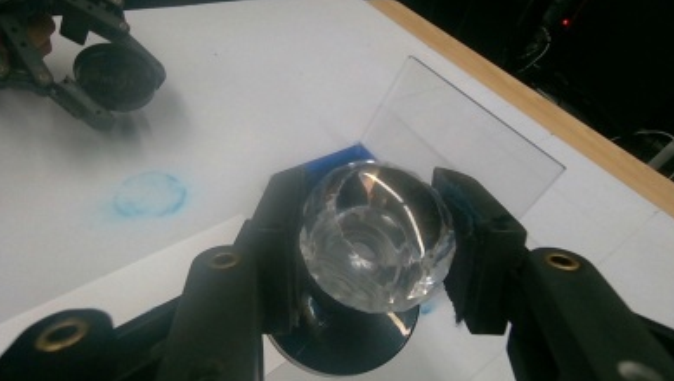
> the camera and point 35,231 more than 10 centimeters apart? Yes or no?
yes
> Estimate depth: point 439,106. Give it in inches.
10.7 inches
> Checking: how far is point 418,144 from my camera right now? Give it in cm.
29.0 centimeters
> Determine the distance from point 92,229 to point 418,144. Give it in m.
0.236 meters
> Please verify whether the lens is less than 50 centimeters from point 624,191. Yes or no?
yes
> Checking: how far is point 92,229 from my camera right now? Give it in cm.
24.8 centimeters
